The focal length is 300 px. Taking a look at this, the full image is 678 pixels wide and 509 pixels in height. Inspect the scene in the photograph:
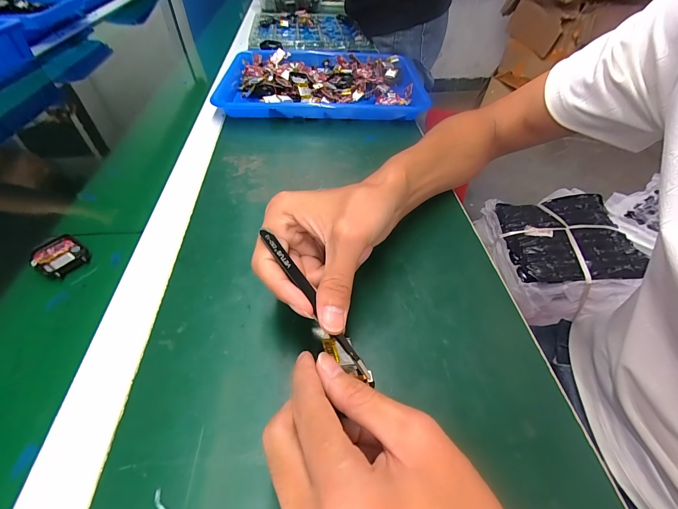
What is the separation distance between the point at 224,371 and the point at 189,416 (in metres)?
0.033

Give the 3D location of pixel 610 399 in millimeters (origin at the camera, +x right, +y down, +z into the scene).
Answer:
(282, 150, 312)

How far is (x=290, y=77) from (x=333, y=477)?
557mm

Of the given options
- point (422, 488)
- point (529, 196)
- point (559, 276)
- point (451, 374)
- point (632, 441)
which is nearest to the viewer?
point (422, 488)

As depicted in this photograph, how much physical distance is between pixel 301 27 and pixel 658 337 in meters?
0.906

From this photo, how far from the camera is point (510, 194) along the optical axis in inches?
61.96

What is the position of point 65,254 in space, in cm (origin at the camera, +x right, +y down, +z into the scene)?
(-25.4, 0.0, 28.0)

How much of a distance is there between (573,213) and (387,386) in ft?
2.568

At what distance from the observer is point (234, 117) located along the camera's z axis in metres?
0.456

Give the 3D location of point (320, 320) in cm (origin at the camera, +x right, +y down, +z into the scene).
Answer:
(-1.2, 4.0, 18.4)

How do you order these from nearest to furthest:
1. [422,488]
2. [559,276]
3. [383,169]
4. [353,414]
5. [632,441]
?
[422,488] → [353,414] → [383,169] → [632,441] → [559,276]

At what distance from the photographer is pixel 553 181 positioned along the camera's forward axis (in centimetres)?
158.0

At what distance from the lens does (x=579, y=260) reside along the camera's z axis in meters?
0.655

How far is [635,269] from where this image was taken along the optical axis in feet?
1.999

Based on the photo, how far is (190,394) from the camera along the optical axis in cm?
20.4

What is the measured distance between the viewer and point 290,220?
212 millimetres

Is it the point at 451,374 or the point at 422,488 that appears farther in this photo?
the point at 451,374

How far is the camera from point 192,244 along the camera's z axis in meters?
0.293

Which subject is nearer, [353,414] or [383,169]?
[353,414]

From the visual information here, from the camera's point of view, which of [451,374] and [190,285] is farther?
[190,285]

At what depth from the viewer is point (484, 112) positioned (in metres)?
0.366

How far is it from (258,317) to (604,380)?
37.2 cm
